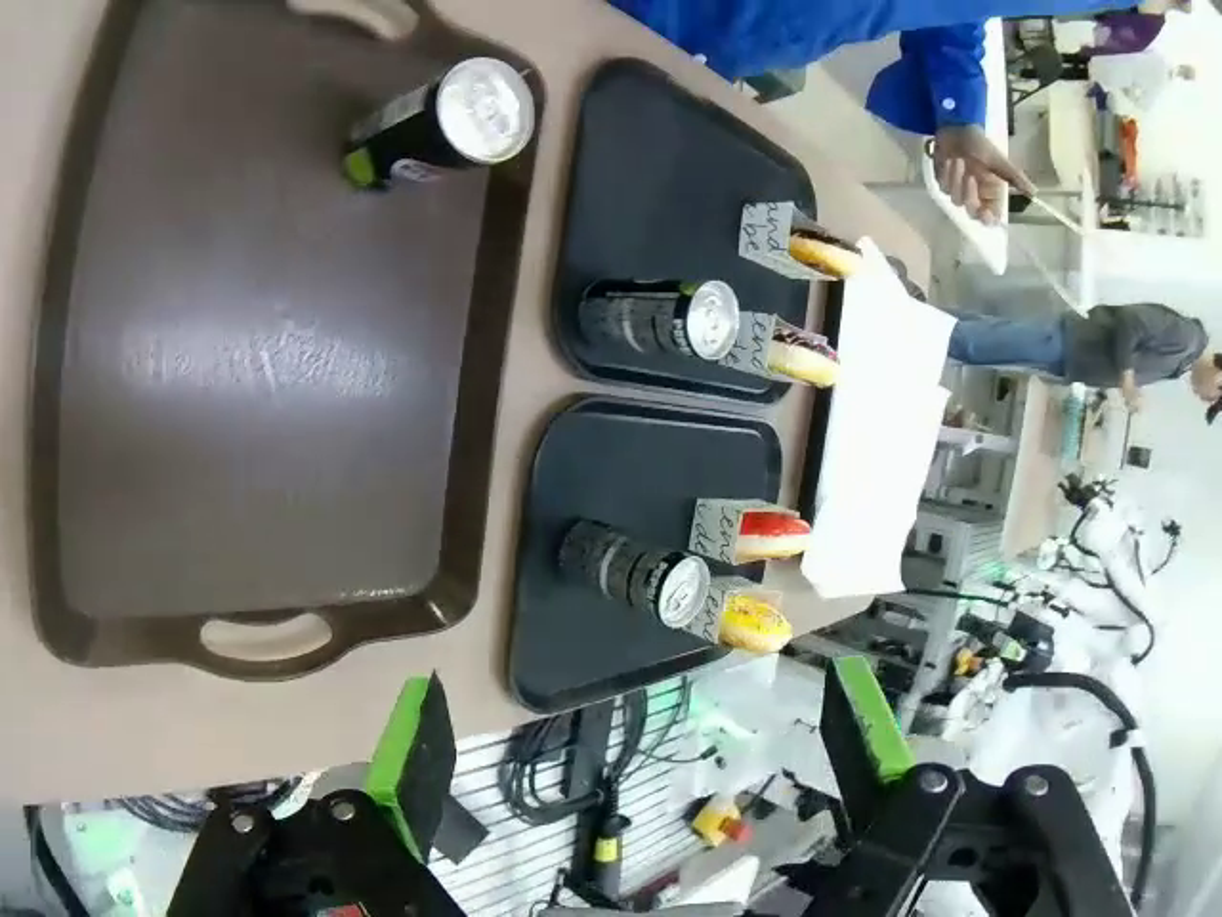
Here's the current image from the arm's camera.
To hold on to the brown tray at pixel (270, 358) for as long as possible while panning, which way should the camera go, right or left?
left

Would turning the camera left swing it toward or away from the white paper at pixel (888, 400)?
away from

